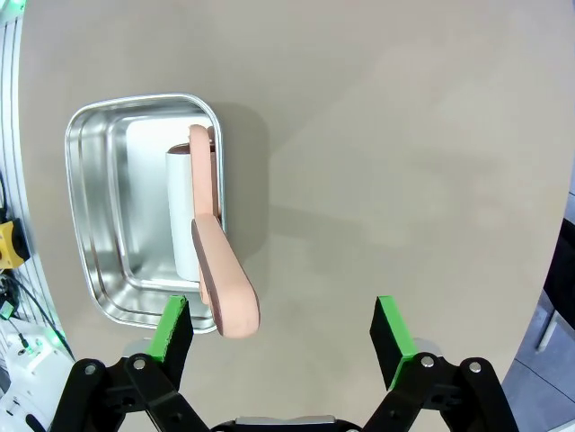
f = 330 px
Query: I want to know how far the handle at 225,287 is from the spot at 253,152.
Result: 15.6 centimetres
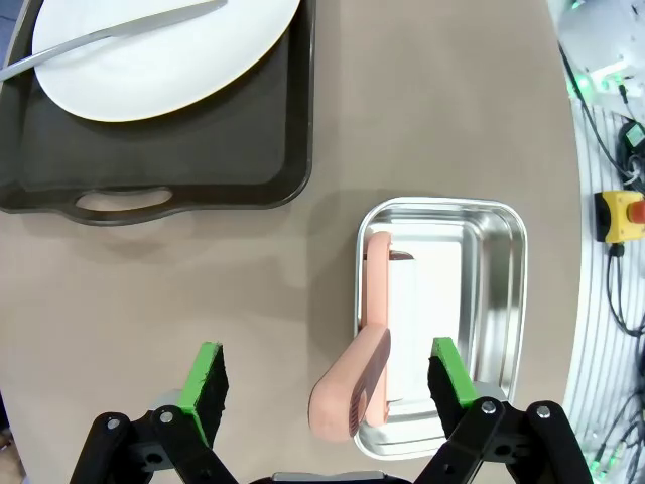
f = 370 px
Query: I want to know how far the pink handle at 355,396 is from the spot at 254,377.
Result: 16.5 centimetres
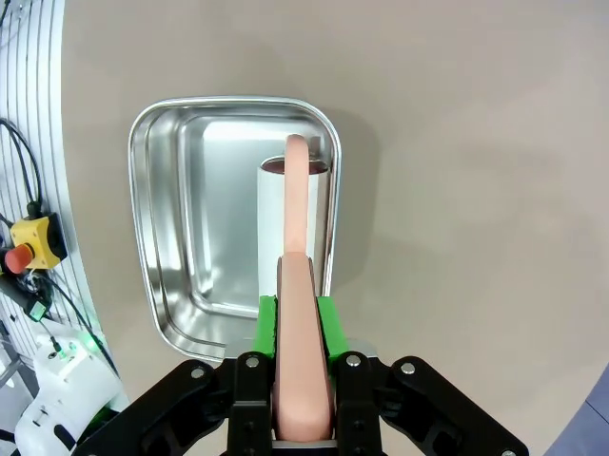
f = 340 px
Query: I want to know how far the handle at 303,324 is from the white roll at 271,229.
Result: 8.9 centimetres
